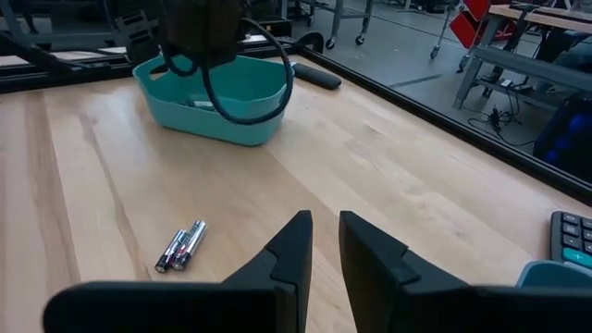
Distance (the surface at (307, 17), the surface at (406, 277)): 4913 mm
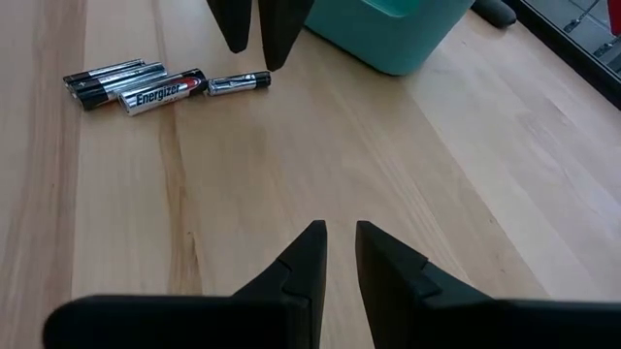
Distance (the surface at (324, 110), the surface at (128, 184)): 134 mm
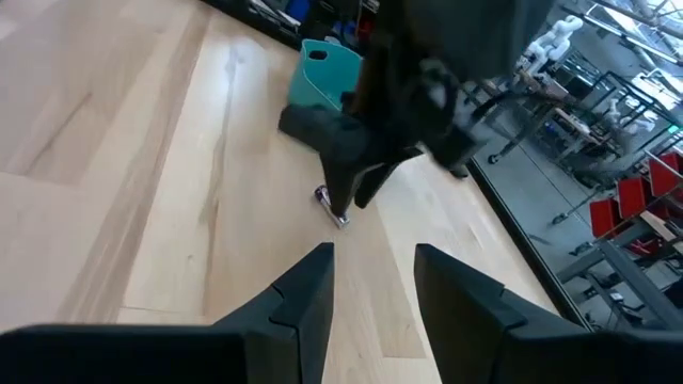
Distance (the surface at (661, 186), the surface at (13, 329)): 4279 mm
